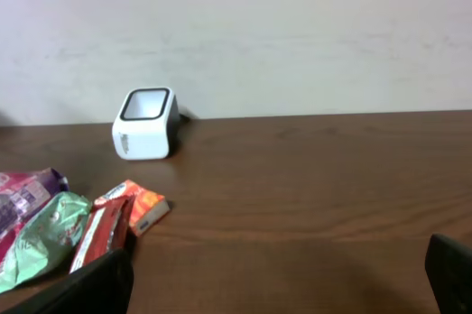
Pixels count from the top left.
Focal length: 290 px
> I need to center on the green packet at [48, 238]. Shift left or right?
left
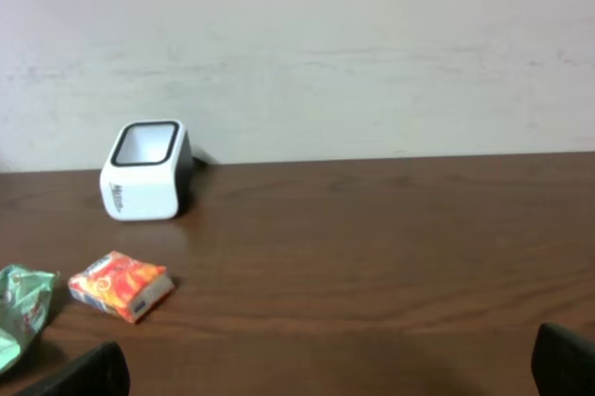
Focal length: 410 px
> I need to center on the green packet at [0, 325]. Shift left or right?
left
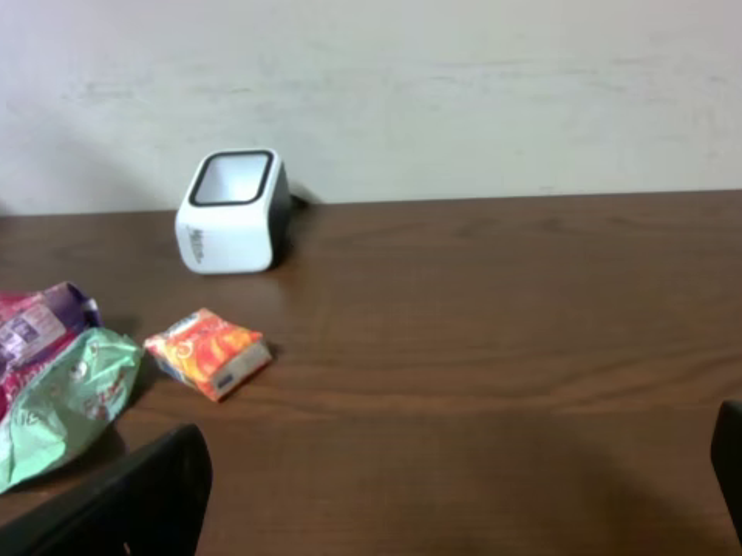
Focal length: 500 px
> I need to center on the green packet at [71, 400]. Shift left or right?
left
